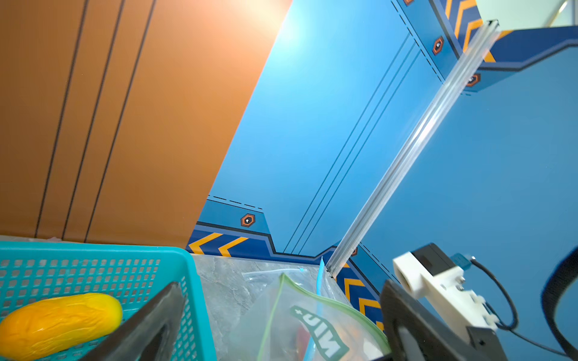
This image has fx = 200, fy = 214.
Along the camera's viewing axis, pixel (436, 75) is 647 mm out.
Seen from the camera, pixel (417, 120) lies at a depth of 706 mm.
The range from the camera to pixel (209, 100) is 415 mm.
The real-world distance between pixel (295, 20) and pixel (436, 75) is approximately 520 mm.
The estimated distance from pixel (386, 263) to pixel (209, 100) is 736 mm.
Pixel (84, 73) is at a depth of 323 mm.
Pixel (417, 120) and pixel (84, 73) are 875 mm apart.
